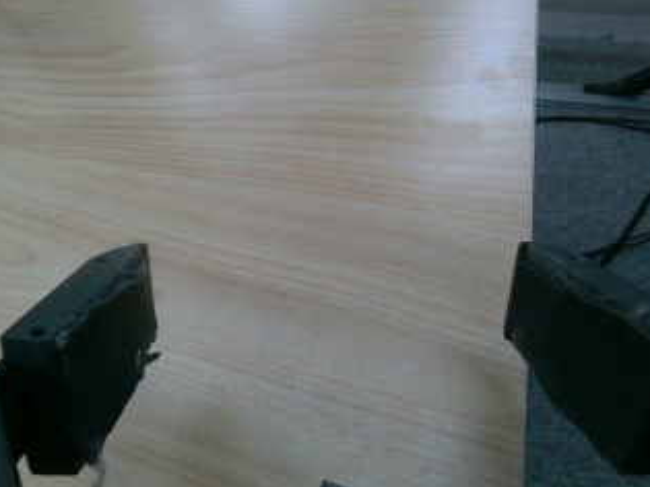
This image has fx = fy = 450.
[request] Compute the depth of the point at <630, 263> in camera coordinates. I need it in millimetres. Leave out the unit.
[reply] 951
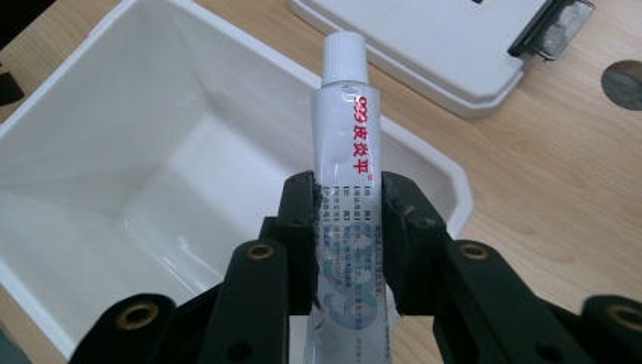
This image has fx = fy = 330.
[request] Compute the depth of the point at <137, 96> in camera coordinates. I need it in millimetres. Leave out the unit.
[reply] 252
